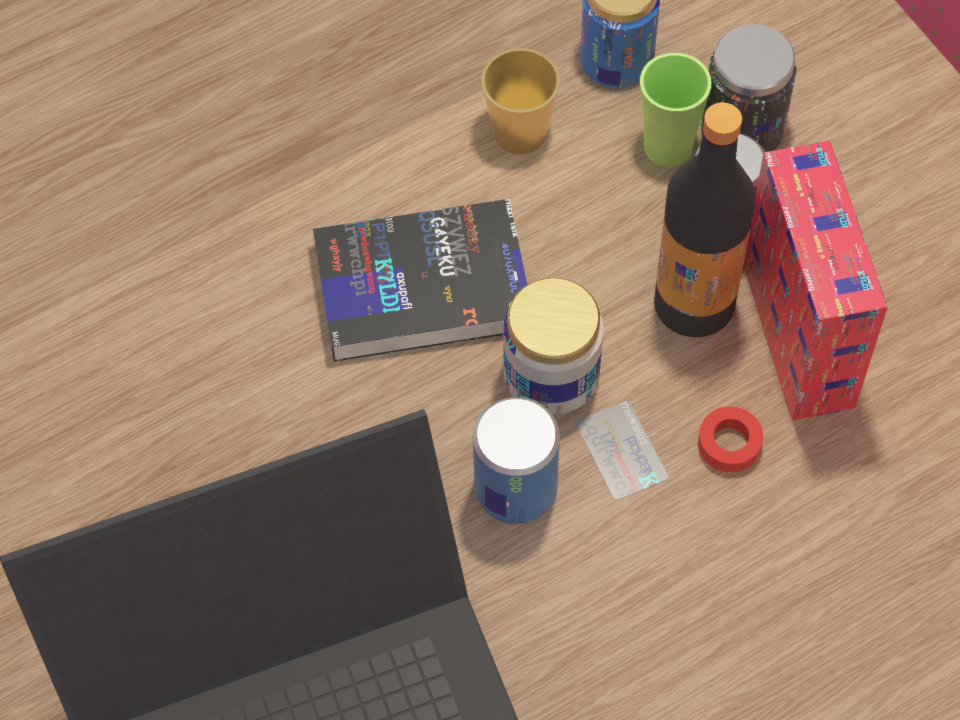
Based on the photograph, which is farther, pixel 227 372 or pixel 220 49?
pixel 220 49

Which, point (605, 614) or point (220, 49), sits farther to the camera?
point (220, 49)

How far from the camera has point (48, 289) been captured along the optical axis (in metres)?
3.056

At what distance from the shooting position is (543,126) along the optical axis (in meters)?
2.017

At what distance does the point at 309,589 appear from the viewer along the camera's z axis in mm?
1757

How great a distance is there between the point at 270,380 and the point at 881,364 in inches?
22.12

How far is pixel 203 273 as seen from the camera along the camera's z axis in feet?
6.544

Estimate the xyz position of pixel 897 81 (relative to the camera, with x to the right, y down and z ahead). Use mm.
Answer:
(413, -275, 2088)

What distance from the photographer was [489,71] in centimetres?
200.2

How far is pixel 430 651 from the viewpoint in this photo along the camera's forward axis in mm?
1801

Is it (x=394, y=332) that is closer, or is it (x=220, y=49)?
(x=394, y=332)

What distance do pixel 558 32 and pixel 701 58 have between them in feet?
3.865

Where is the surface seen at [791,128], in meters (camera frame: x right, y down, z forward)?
(0.305, -0.226, 2.063)

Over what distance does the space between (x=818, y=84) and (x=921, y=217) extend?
0.178 metres

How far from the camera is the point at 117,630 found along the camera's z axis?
171.2cm

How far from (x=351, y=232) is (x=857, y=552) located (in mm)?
551

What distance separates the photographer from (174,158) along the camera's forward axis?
3160mm
